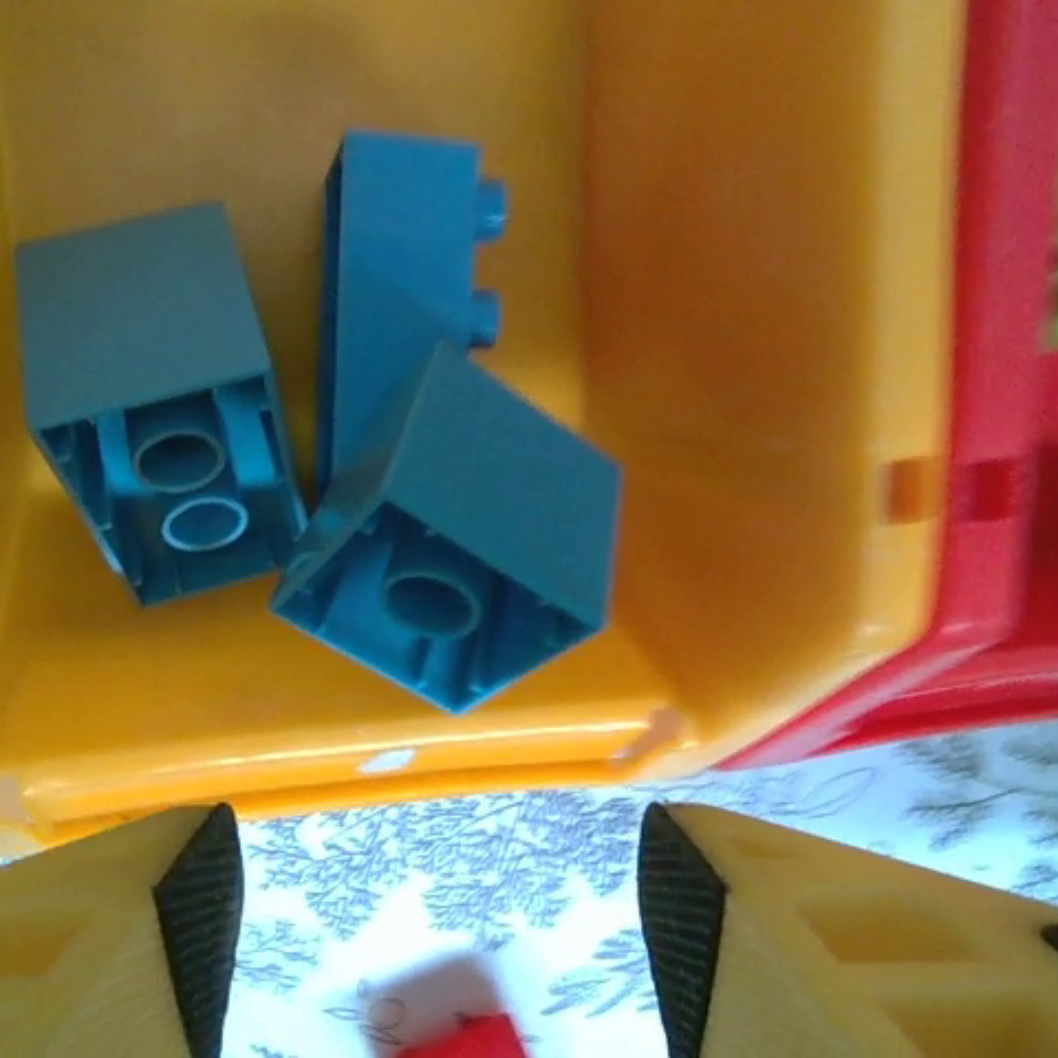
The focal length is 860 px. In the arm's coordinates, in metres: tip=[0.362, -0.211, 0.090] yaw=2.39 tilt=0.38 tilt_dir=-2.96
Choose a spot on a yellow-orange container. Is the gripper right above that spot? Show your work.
Yellow-orange container: pixel (748, 331)
Spot straight below the gripper: (392, 747)
Error right in the image: about 0.041 m
Error up in the image: about 0.056 m
Image right, in the arm's axes = (cos(yaw), sin(yaw)) = (cos(2.39), sin(2.39)) = (-0.731, 0.683)
Image up, in the arm's axes = (-sin(yaw), cos(yaw)) = (-0.683, -0.731)
Move = error right * image right + error up * image up = 0.041 * (-0.731, 0.683) + 0.056 * (-0.683, -0.731) = (-0.068, -0.013) m
Target = tip + move = (0.362, -0.211) + (-0.068, -0.013) = (0.294, -0.224) m
Distance to move = sqrt((-0.068)^2 + (-0.013)^2) = 0.069 m
Lined up (within 0.02 m)? 0.069 >= 0.02, so no
